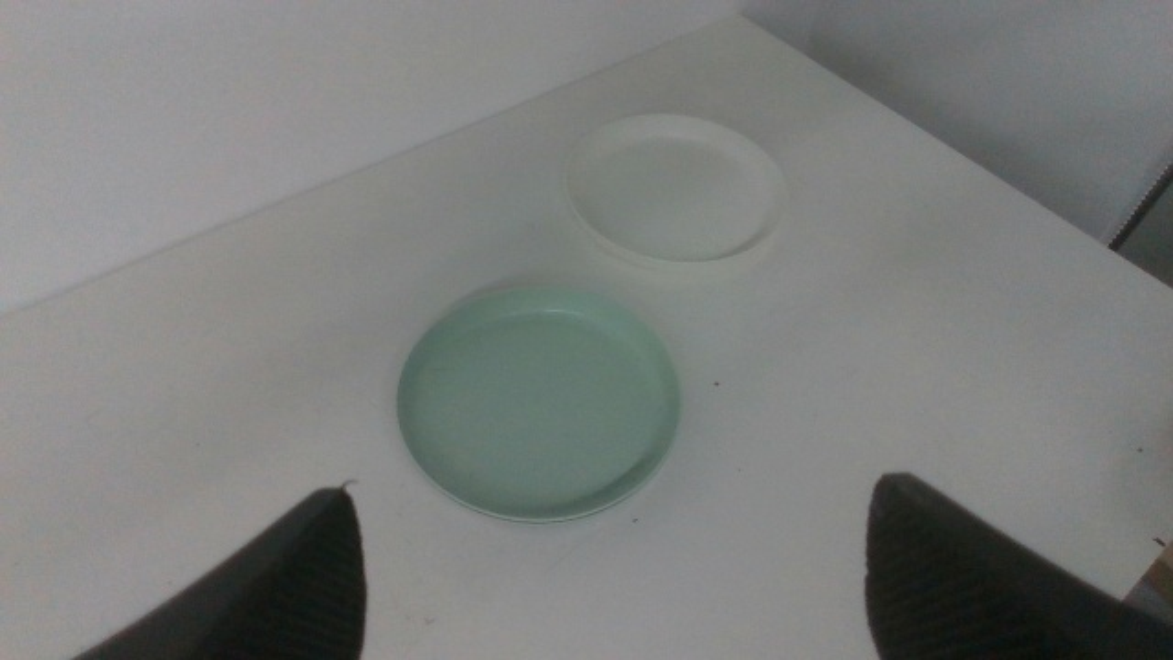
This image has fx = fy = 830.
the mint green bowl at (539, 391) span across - 18.5 cm
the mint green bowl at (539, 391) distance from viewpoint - 56.2 cm
